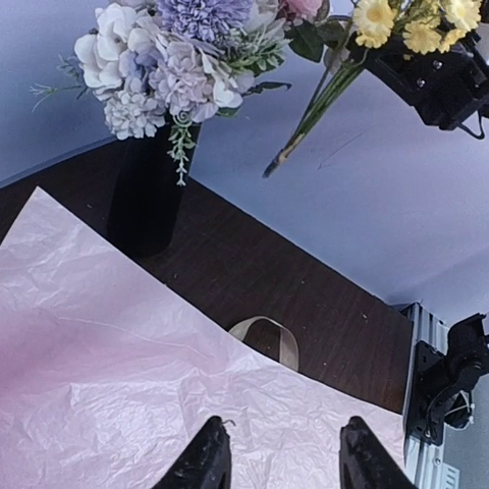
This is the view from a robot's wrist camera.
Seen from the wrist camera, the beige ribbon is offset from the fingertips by 0.7 centimetres right.
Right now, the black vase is 36.9 centimetres from the gripper tips.
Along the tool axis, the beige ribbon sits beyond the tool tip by 28.6 centimetres.
